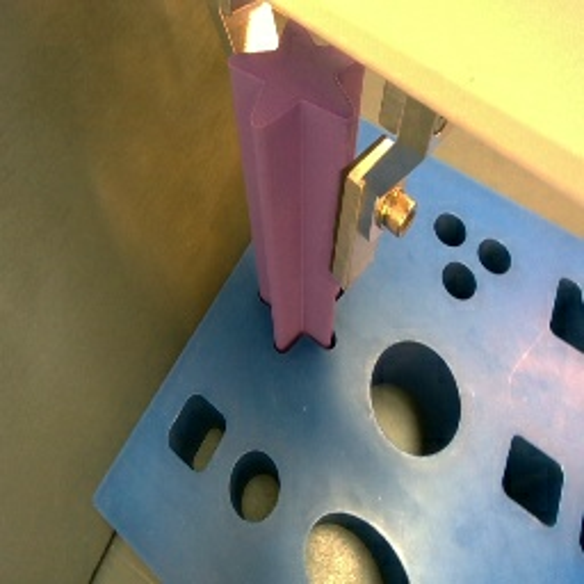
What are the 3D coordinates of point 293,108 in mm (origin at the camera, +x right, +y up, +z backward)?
(3, 43, -111)

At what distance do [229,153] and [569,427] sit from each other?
0.226m

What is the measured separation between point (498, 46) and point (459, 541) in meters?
0.150

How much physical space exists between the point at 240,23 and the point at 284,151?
0.038 meters

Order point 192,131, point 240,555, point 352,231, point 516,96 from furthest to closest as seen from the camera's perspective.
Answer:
point 192,131 > point 240,555 > point 352,231 > point 516,96

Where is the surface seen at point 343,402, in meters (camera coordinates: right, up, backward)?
(0.029, -0.040, -0.177)

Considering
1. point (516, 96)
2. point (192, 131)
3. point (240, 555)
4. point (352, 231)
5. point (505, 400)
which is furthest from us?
point (192, 131)

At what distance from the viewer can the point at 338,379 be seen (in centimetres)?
18.1

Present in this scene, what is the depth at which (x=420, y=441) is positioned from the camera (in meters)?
0.200

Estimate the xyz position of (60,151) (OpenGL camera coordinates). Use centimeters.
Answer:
(-11.3, 5.4, -17.8)

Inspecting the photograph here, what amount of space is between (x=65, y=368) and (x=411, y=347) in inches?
7.06

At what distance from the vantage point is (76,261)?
182 millimetres

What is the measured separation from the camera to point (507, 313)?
194 mm

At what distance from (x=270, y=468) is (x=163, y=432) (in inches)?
2.13

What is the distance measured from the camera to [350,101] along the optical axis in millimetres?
111

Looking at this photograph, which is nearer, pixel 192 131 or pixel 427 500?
pixel 427 500

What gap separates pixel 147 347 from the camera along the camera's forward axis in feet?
0.681

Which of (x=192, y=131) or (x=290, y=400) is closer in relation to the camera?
(x=290, y=400)

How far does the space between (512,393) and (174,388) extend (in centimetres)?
17.0

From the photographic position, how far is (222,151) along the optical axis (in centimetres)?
24.3

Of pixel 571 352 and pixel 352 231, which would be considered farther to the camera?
pixel 571 352

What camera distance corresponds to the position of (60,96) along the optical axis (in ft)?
0.583

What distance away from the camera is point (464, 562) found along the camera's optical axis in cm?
15.0
